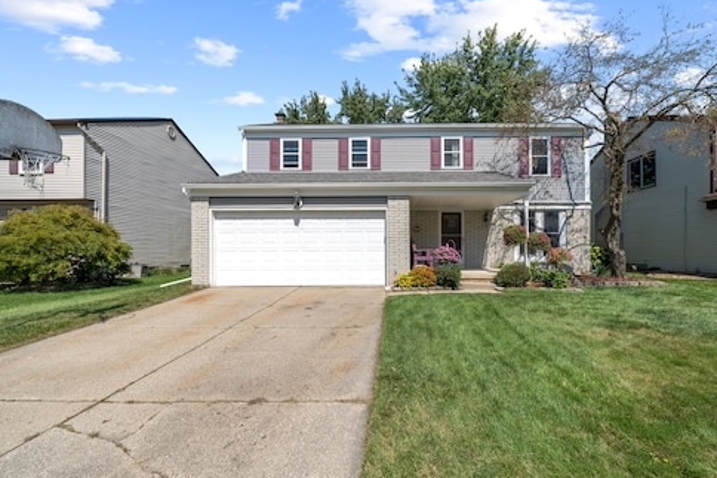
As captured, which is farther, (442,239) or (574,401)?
(442,239)

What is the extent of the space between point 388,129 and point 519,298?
354 inches

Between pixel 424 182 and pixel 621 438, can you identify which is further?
pixel 424 182

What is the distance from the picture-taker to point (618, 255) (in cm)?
1218

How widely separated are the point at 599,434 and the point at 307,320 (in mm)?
5562

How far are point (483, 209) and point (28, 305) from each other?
13427mm

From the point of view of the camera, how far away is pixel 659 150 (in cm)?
1733

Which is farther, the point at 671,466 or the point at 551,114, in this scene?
the point at 551,114

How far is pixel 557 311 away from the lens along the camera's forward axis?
7.85m

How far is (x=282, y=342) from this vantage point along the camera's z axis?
6.41 meters

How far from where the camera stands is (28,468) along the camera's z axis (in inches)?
122

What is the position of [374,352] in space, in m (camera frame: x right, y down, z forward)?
(0.22, 1.45, 5.63)

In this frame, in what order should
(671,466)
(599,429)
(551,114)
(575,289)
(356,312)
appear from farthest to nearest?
(551,114)
(575,289)
(356,312)
(599,429)
(671,466)

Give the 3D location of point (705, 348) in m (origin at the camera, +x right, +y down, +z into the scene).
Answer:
(4.32, 1.36, 5.14)

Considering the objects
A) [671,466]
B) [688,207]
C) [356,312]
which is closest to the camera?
[671,466]

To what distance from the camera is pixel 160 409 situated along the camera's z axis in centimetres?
406

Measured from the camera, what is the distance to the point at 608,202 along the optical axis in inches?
551

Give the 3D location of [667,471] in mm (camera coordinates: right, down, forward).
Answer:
(1905, 1433, 2551)

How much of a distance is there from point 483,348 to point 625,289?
730 cm

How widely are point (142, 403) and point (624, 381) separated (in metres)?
4.56

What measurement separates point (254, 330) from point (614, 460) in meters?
5.60

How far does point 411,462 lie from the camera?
2832 mm

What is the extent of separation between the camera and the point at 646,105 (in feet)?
40.3
